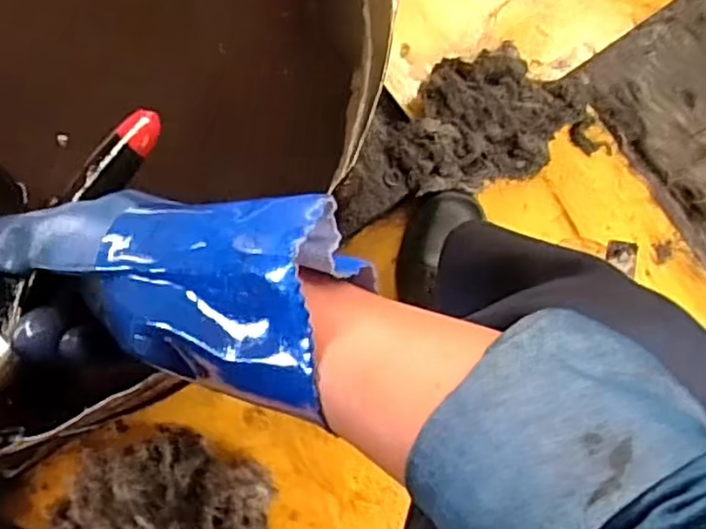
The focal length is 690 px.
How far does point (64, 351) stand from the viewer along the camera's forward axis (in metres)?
0.346

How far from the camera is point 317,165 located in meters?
0.462

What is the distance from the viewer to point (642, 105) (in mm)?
798

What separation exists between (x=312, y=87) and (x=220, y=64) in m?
0.064

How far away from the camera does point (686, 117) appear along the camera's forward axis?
0.796 meters

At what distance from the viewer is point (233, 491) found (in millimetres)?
670

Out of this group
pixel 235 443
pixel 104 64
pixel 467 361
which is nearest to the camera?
pixel 467 361

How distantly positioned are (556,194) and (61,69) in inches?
21.04

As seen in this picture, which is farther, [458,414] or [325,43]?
[325,43]

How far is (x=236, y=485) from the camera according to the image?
671 millimetres

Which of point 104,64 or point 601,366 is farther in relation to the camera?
point 104,64

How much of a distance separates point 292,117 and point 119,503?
40.5cm

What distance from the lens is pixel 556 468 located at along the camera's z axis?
0.763 feet

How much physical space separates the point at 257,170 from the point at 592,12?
1.833 ft

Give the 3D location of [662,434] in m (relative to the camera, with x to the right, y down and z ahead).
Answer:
(0.106, 0.058, 0.236)

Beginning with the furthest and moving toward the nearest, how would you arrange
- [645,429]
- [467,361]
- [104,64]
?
[104,64], [467,361], [645,429]

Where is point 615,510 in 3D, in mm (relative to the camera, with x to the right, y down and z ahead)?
(84, 79, 220)

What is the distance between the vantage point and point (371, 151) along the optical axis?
2.447 feet

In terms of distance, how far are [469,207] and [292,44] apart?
0.325 m

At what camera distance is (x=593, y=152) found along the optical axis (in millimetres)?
776

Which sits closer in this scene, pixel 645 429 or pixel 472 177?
pixel 645 429

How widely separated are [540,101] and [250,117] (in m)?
0.396

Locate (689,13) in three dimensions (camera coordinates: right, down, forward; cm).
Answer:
(40.5, -30.3, 82.6)
